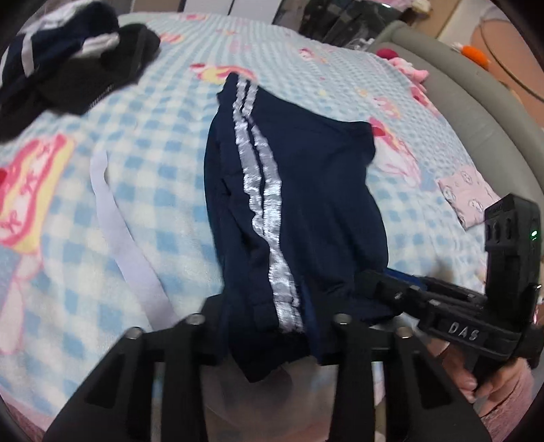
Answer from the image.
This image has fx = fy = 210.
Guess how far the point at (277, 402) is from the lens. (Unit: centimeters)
8.3
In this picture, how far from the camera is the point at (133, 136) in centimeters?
14.4
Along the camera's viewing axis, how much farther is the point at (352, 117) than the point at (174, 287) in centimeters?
25.2
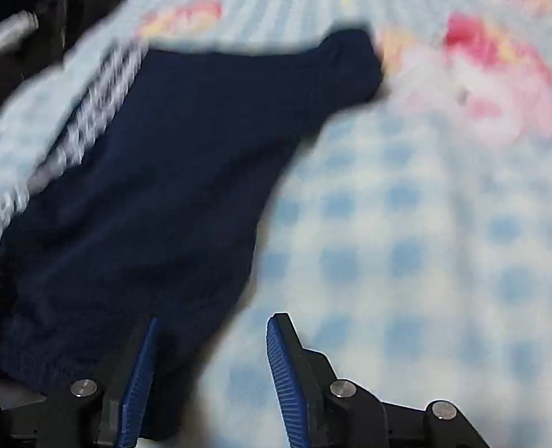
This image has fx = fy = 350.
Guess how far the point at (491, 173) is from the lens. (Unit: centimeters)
17.1
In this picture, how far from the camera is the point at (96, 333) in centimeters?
12.5
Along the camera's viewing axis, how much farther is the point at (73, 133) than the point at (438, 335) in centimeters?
10.0
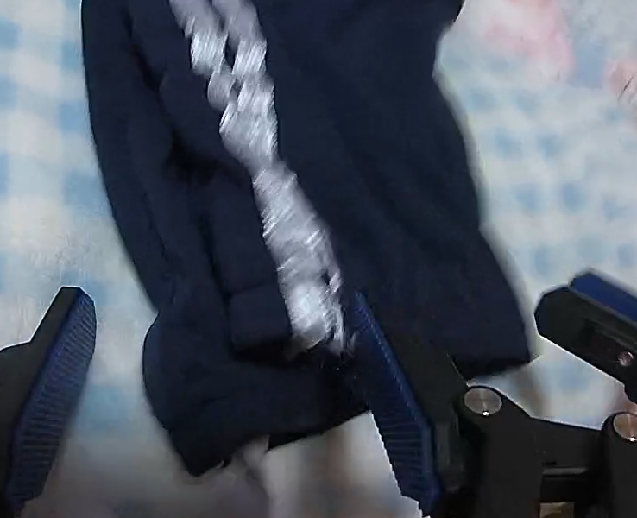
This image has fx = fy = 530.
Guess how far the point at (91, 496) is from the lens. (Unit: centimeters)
10.5
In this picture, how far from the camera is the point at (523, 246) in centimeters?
22.9
